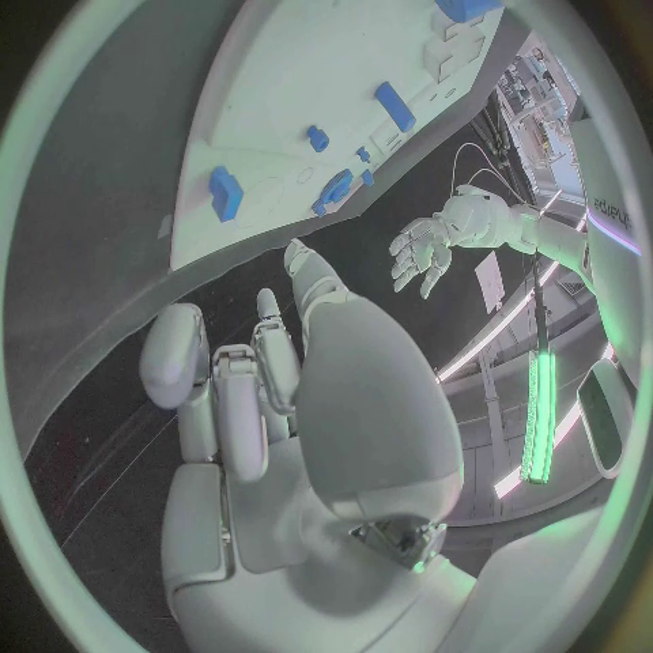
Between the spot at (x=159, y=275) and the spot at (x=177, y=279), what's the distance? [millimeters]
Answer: Looks like 30 millimeters.
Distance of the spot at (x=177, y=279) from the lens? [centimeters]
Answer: 15.7 centimeters from the camera.
